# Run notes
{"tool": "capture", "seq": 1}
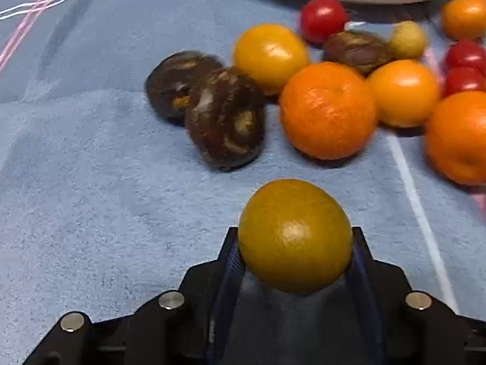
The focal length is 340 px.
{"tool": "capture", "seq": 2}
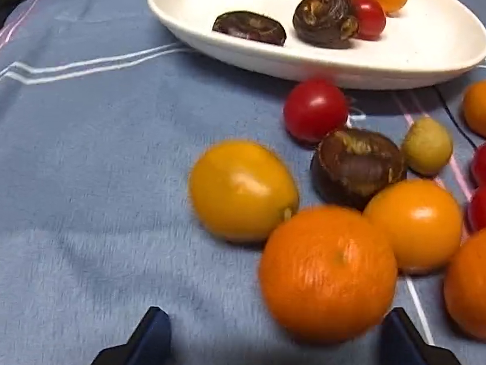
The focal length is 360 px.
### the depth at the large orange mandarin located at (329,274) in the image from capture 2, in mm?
98 mm

